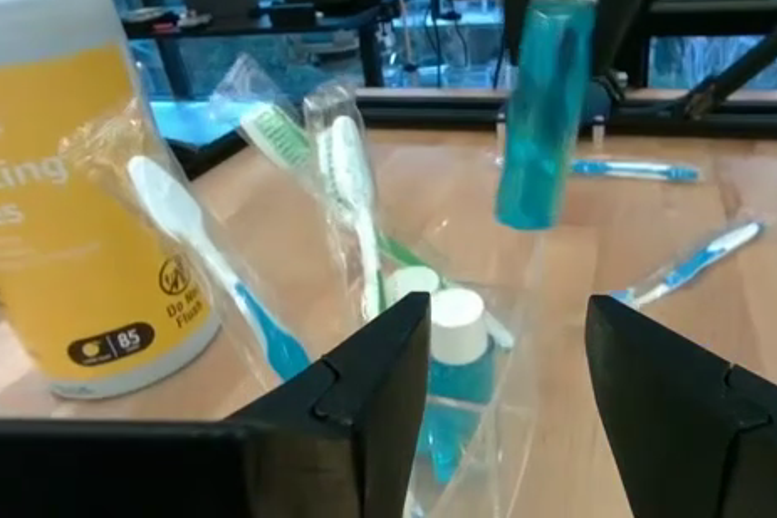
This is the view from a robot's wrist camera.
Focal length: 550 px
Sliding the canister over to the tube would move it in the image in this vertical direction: up.
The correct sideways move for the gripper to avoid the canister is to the right.
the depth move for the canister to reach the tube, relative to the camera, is closer
